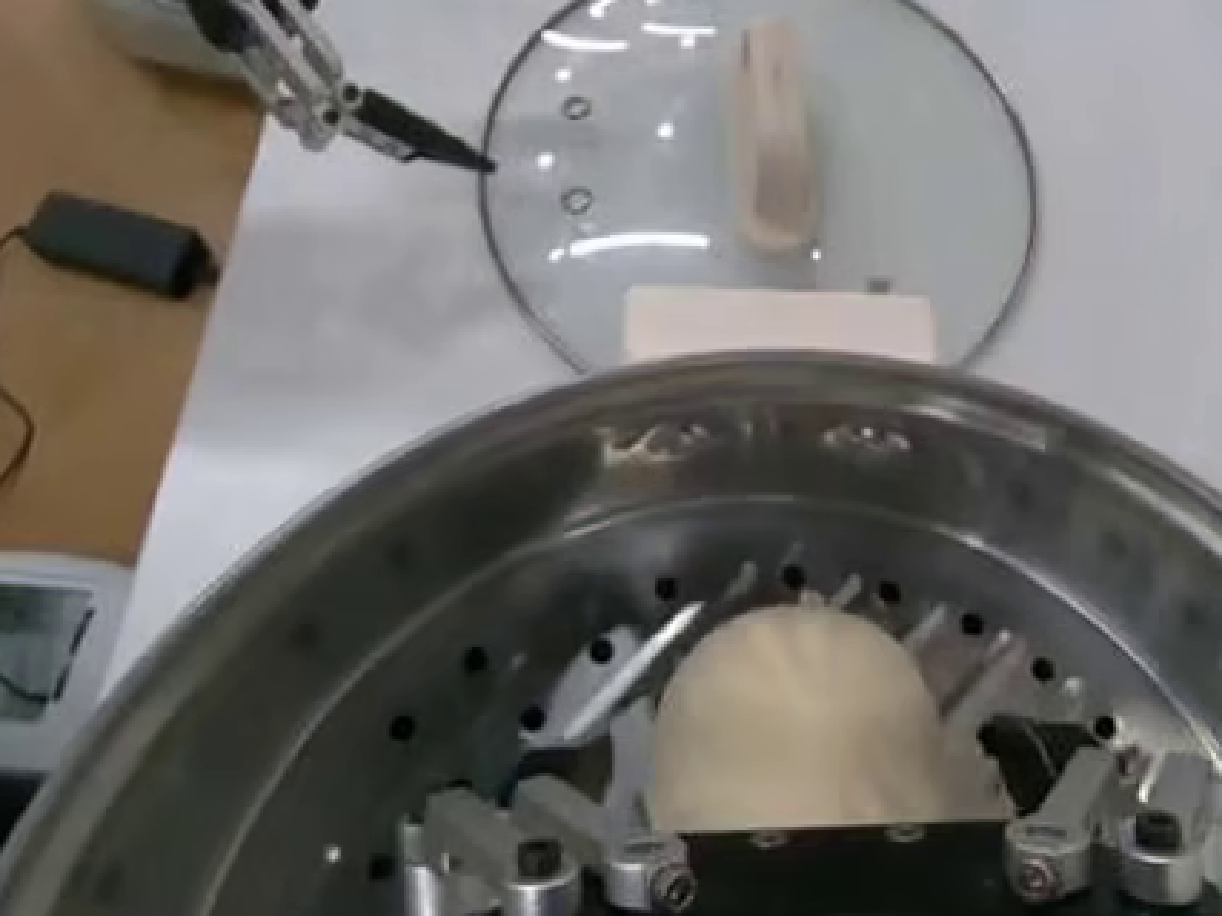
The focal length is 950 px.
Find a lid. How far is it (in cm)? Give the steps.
Position in the image: (611, 207)
Endpoints: (481, 178), (1031, 169)
Apparent span = √((1031 − 481)² + (178 − 169)²) = 550 px
Physical span ≈ 27.8 cm
Depth = focal length × physical span / apparent span = 950 × 27.8 / 550 = 48.0 cm
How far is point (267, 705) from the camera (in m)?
0.21
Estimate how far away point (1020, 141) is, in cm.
49.2
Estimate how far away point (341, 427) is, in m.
0.42
